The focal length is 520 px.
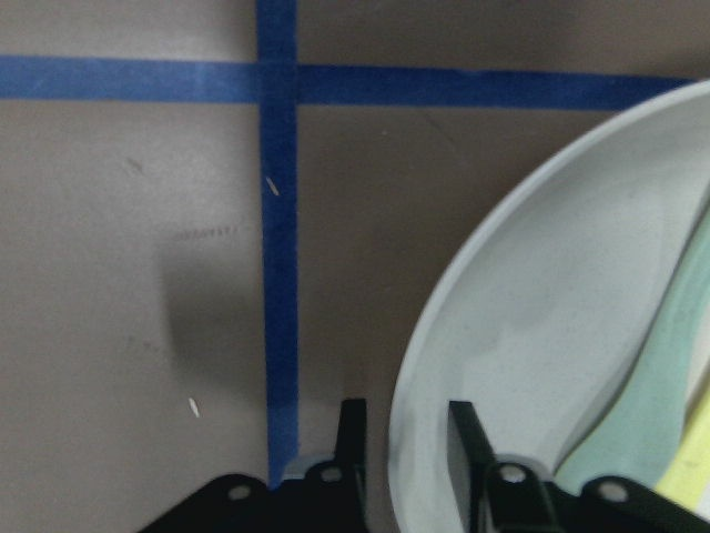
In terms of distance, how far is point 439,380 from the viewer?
0.178 m

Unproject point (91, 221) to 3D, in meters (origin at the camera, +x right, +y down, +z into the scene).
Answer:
(-0.079, -0.013, 0.150)

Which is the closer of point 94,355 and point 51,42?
point 51,42

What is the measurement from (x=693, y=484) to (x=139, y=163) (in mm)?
233

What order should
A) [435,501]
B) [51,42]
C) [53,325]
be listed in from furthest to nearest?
1. [435,501]
2. [53,325]
3. [51,42]

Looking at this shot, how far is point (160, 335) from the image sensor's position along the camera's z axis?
166 mm

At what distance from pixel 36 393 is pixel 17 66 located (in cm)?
10.0

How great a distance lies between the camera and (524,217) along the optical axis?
164 mm

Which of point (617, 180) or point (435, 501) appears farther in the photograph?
point (435, 501)

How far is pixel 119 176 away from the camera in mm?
147

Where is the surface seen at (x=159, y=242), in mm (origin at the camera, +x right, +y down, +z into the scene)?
(-62, -7, 156)

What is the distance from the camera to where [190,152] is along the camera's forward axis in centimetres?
14.8

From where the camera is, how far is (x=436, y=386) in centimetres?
17.9

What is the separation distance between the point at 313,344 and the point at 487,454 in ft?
0.247

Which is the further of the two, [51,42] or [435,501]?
[435,501]

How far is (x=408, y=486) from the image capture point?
185mm

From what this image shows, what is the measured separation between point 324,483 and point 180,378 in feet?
0.283

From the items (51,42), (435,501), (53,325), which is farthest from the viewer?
(435,501)

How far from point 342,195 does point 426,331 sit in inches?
2.06

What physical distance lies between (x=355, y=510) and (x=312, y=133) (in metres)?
0.101

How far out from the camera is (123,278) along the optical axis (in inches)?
6.21

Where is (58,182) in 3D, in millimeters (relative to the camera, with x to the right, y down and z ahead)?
(-86, -23, 145)

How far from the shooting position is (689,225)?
17.5 cm
